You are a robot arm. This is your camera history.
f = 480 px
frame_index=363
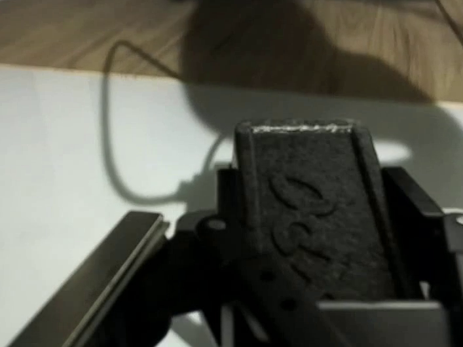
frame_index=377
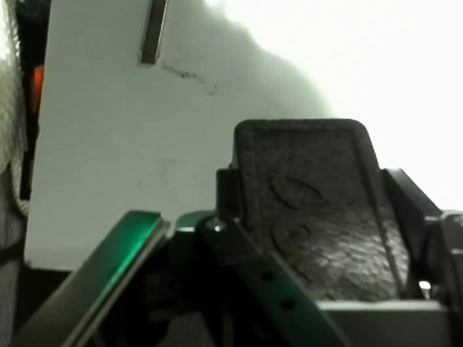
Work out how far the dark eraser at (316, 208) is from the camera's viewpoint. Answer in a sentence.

Judging by eye, the dark eraser at (316, 208) is 6.0 in from the camera.

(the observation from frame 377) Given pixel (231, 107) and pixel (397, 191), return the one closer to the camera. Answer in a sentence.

Of pixel (231, 107) and pixel (397, 191), the camera is closer to pixel (397, 191).

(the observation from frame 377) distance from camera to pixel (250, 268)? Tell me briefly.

From the lens, pixel (250, 268) is about 3.9 in away.

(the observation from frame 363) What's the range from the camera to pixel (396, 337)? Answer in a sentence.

The distance between the camera and pixel (396, 337) comes out to 3.5 in.

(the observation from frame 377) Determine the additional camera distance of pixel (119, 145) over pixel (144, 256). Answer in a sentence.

Compared with pixel (144, 256), pixel (119, 145) is farther from the lens by 8.0 in.

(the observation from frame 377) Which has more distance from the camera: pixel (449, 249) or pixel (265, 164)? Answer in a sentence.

Given pixel (265, 164) and pixel (449, 249), the farther one from the lens is pixel (265, 164).

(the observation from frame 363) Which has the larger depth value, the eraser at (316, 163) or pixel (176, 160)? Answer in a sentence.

Between the eraser at (316, 163) and pixel (176, 160), the greater distance from the camera belongs to pixel (176, 160).

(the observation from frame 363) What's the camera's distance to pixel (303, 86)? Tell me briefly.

The distance from the camera to pixel (303, 86) is 23.3 in.

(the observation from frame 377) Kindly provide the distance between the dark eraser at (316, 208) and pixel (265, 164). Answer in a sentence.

In the real scene, the dark eraser at (316, 208) and pixel (265, 164) are separated by 0.9 in, point to point.

